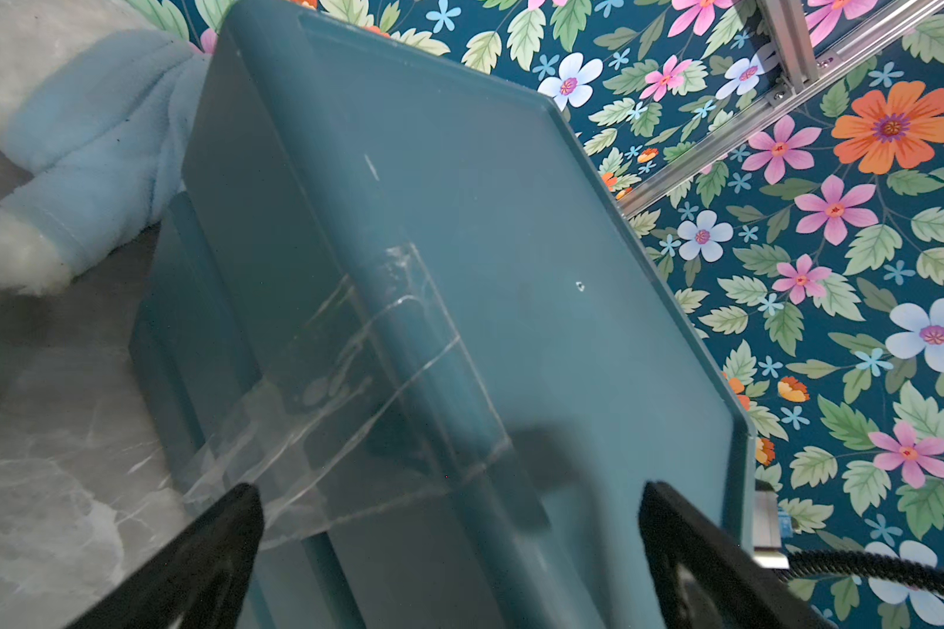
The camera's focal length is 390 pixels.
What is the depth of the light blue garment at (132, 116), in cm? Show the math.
Physical size ≈ 12.9 cm
Edges: (33, 225), (195, 48)
Size in pixels = √((195 − 33)² + (225 − 48)²) = 240 px
Depth = focal length × physical size / size in pixels = 390 × 12.9 / 240 = 21.0 cm
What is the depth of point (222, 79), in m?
0.112
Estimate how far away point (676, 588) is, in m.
0.083
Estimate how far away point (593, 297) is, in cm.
16.3
